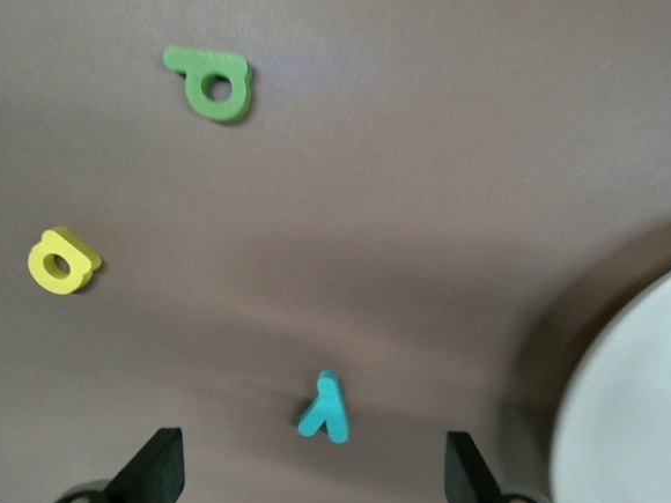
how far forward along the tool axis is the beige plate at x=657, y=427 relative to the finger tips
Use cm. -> 3.9 centimetres in the pointing direction.
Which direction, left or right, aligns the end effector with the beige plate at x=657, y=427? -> From what I can see, right.
